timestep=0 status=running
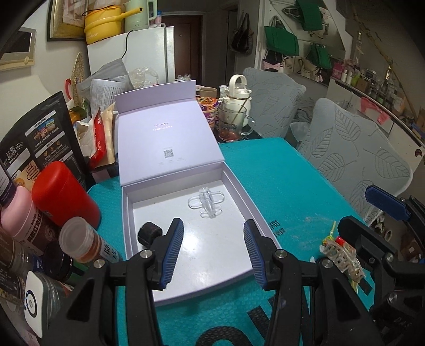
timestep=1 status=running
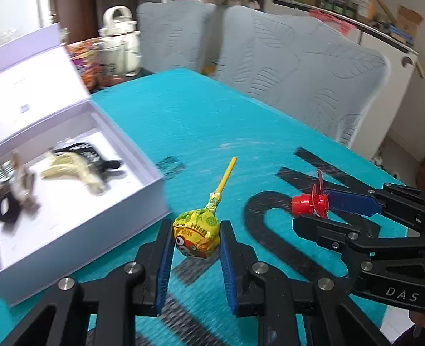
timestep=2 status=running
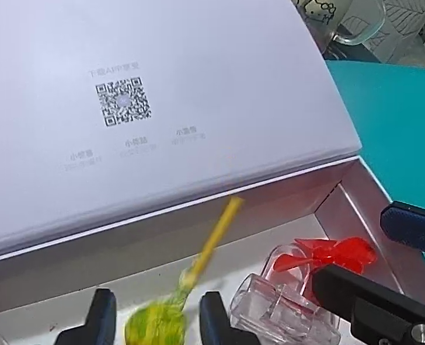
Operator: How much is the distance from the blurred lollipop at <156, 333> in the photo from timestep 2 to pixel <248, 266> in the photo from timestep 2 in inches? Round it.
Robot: 3 in
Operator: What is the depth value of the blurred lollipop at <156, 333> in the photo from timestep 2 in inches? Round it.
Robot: The camera is 5 in from the blurred lollipop at <156, 333> in the photo from timestep 2.
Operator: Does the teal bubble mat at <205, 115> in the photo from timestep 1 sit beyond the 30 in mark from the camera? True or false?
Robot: false
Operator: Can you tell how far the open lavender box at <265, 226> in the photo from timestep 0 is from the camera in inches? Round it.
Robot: Around 10 in.
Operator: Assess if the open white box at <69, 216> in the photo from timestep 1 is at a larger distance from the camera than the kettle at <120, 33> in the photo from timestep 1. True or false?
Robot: false
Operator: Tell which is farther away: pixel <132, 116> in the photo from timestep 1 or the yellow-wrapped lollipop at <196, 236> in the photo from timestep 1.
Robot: Pixel <132, 116> in the photo from timestep 1 is the more distant one.
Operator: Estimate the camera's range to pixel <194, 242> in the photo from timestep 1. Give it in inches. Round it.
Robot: It's roughly 4 in from the lens.
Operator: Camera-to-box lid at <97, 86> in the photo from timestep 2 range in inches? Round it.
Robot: I'd estimate 5 in.
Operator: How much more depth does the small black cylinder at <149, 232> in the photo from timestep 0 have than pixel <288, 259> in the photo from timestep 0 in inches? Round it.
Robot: Looks like 7 in.
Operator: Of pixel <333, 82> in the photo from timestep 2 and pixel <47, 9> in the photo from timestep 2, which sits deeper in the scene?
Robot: The more distant is pixel <333, 82> in the photo from timestep 2.
